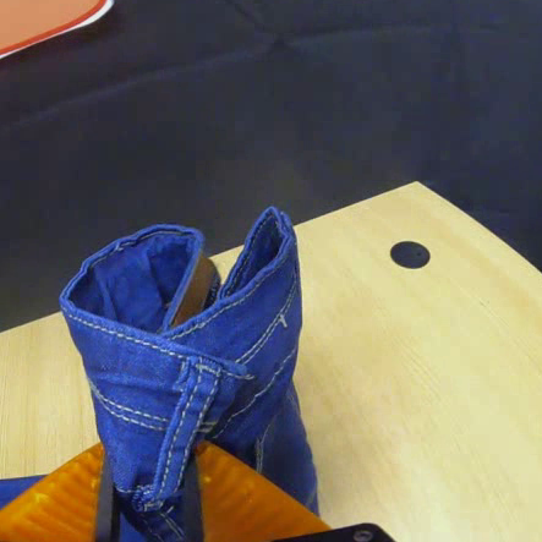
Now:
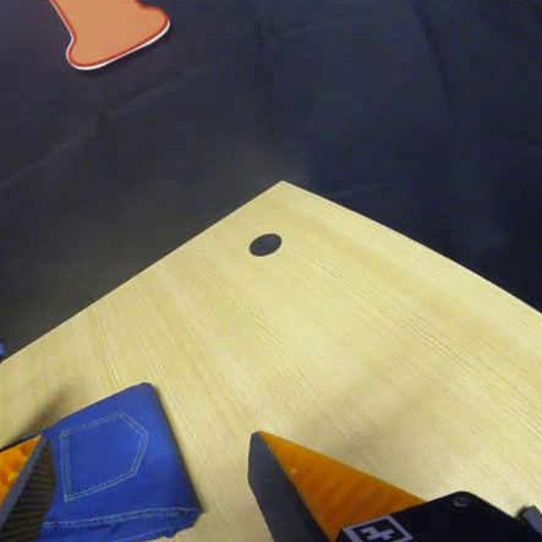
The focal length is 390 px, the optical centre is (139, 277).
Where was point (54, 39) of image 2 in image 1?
out of view
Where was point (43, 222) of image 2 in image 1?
[154, 155]
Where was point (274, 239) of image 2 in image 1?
[420, 250]
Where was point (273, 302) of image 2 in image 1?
[426, 333]
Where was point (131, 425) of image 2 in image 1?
hidden
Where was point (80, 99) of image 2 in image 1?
[259, 9]
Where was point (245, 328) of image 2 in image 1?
[391, 359]
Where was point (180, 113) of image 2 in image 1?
[362, 69]
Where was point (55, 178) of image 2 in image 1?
[194, 99]
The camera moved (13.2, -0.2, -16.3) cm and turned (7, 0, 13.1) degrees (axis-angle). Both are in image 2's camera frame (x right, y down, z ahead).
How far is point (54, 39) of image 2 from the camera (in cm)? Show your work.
Match in image 1: out of view, so can't triangulate
Estimated depth ≈ 41.2 cm
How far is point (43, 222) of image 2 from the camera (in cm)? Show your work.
Match in image 1: (154, 155)
Lens distortion: too large to triangulate
Estimated depth ≈ 56.4 cm
